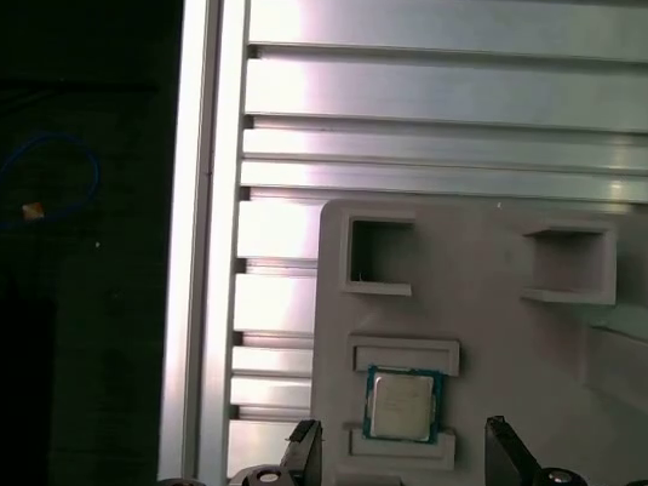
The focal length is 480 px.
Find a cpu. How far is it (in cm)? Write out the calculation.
Position in the image: (402, 405)
Edges: (366, 401), (442, 408)
Span in the image = √((442 - 366)² + (408 - 401)²) = 76 px
True span ≈ 3.9 cm
Distance from the camera = focal length · true span / span in the image = 480 · 3.9 / 76 = 24.6 cm
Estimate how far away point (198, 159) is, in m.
0.26
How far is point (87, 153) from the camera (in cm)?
112.4
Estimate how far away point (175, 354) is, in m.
0.26
